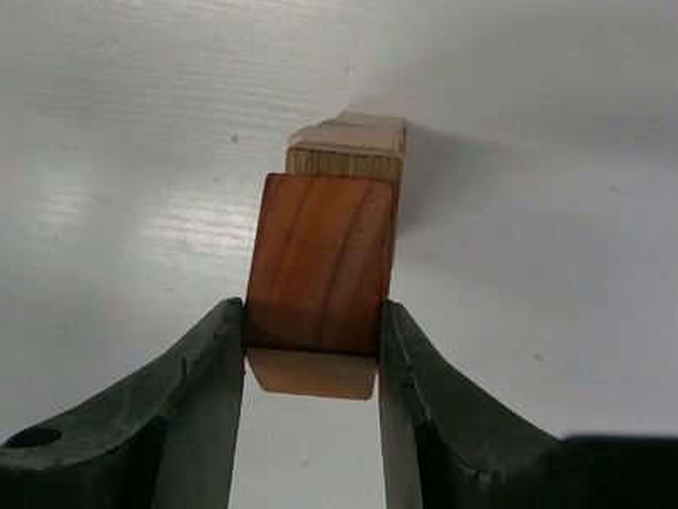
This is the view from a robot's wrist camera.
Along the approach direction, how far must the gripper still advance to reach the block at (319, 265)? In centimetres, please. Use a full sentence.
The approach depth from the fingertips to the block at (319, 265) is about 0.8 centimetres.

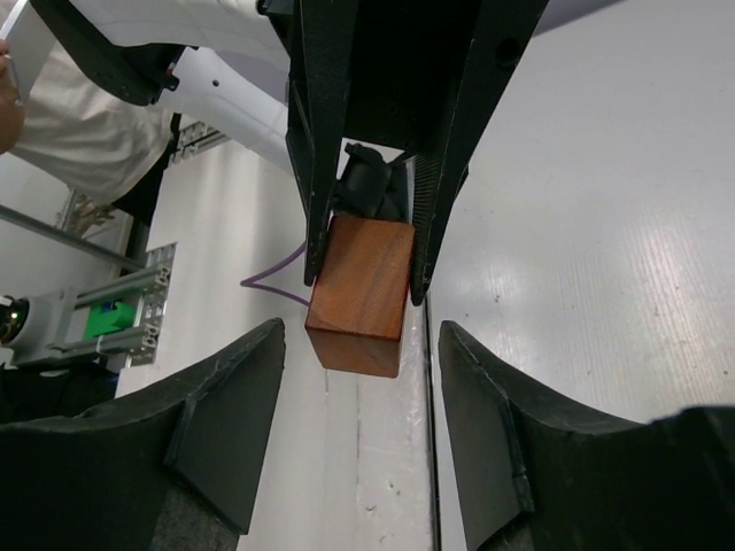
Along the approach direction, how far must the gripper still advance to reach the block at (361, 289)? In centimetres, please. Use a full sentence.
The approach depth from the fingertips to the block at (361, 289) is about 0.5 centimetres.

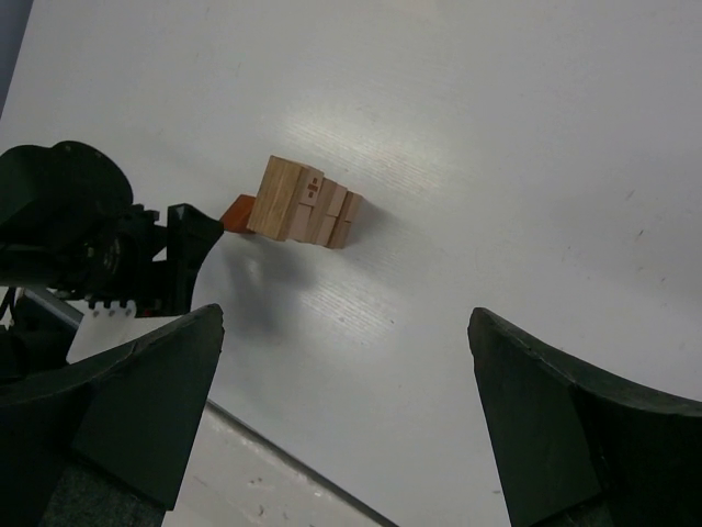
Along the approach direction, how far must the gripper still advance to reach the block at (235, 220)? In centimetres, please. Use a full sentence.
The approach depth from the fingertips to the block at (235, 220) is about 25.8 centimetres.

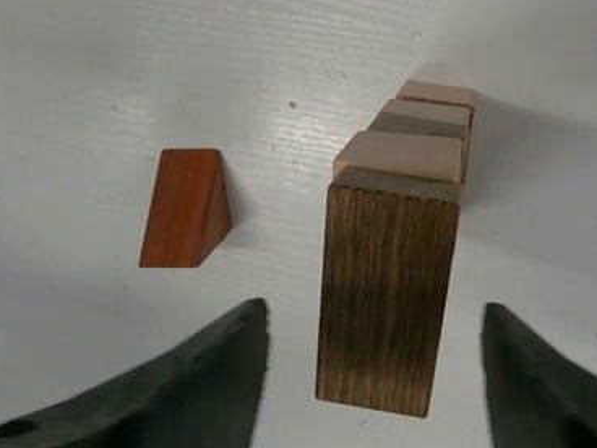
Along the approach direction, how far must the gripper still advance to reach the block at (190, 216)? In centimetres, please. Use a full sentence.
The approach depth from the fingertips to the block at (190, 216) is about 11.2 centimetres.

